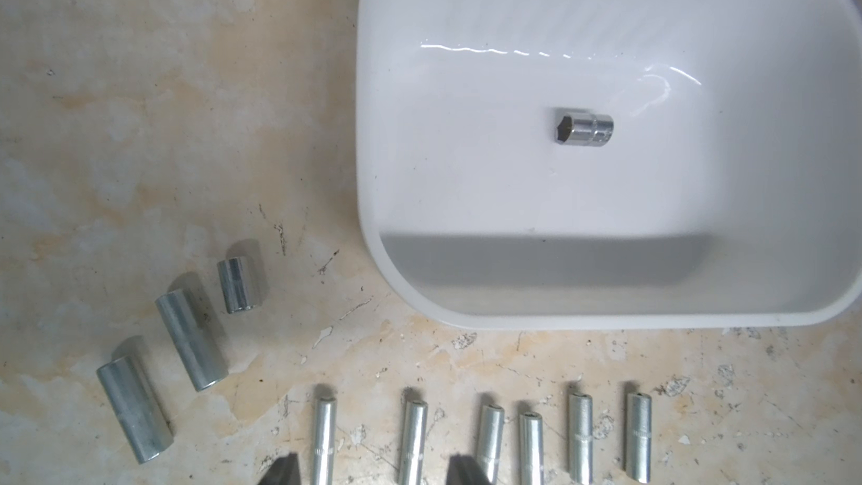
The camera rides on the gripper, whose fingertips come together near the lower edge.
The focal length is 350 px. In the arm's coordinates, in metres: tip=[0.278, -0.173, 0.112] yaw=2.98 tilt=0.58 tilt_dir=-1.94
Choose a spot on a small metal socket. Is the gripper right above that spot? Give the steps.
Small metal socket: pixel (415, 415)
Going straight down, the gripper lands at: (359, 390)
Offset right in the image ≈ 0.029 m
Offset up in the image ≈ -0.012 m
Image right, in the arm's axes = (cos(yaw), sin(yaw)) = (cos(2.98), sin(2.98)) = (-0.987, 0.161)
Image up, in the arm's axes = (-sin(yaw), cos(yaw)) = (-0.161, -0.987)
Move = offset right * image right + offset up * image up = 0.029 * (-0.987, 0.161) + (-0.012) * (-0.161, -0.987) = (-0.027, 0.017) m
Target = tip + move = (0.278, -0.173) + (-0.027, 0.017) = (0.251, -0.156) m
Distance to move = sqrt((-0.027)^2 + 0.017^2) = 0.032 m
Lined up (within 0.02 m)? 0.032 >= 0.02, so no
